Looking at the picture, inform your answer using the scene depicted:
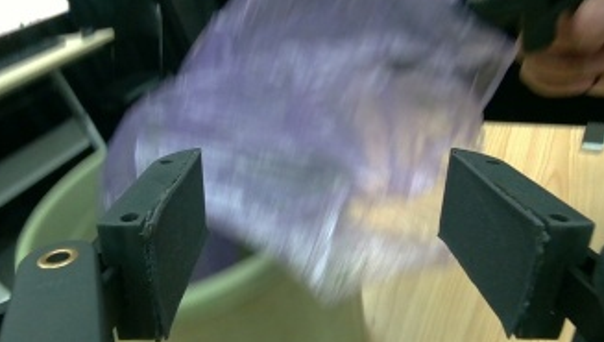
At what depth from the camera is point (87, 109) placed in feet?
6.574

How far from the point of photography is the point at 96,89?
6.942 ft

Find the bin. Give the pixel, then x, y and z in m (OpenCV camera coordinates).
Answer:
(60, 215), at (-0.166, 0.030, 0.271)

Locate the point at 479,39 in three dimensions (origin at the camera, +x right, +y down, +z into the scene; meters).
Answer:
(0.084, -0.063, 0.192)

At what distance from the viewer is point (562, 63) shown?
227mm

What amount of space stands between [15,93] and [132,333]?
215.4 centimetres

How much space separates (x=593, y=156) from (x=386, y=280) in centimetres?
28.5

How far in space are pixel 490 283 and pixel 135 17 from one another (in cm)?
235.6

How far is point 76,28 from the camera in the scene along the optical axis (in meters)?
1.917

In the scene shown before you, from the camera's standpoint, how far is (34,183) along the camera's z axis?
77.83 inches

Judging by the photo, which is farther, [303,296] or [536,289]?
[303,296]

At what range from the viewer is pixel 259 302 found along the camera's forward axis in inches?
7.65

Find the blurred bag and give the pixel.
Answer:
(318,108)

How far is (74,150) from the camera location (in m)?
1.936

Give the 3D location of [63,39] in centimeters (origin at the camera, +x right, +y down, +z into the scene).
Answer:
(-104.2, -57.4, 172.2)

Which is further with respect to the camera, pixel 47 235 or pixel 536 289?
pixel 47 235

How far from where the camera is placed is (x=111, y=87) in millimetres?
2087

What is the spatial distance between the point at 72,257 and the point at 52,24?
217.0cm

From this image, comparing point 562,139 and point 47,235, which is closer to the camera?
point 47,235
